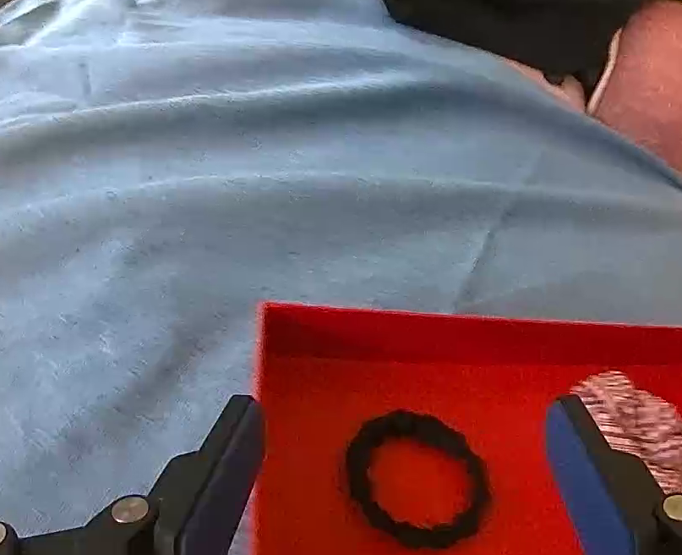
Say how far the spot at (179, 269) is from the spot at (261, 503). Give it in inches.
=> 4.4 in.
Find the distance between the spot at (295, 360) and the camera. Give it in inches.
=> 8.5 in.
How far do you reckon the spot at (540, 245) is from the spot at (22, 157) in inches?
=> 12.2 in.
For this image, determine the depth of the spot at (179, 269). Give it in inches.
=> 9.1 in.
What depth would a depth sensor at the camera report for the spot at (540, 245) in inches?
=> 11.7 in.
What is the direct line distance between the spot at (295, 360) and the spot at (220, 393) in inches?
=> 1.3 in.
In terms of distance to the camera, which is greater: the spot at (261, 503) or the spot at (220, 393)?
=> The spot at (220, 393).
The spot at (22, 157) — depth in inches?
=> 9.9 in.
